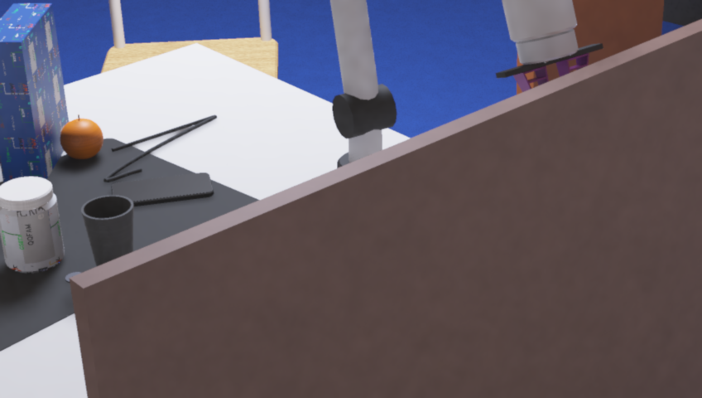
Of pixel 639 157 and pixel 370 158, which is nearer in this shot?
pixel 370 158

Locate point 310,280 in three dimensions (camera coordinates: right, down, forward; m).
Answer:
(-0.034, 0.067, 1.134)

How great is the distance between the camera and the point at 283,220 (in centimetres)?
109.1

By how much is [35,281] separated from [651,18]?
117.11 inches

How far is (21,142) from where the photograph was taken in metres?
1.965

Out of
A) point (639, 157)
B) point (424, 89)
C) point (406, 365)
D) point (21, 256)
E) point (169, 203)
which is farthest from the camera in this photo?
point (424, 89)

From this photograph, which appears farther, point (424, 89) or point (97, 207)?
point (424, 89)

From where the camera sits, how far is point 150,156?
2070mm

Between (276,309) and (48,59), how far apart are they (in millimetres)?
1018

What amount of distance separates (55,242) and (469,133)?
75.2 cm

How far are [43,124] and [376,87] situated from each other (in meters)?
0.492

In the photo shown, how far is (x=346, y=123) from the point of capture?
1902 millimetres

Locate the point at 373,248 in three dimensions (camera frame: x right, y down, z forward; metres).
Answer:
(0.019, 0.042, 1.172)

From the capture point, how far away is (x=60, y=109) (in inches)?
81.83

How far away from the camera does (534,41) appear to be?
1.453 metres

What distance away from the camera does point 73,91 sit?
2306mm

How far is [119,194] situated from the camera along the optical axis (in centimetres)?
194.3

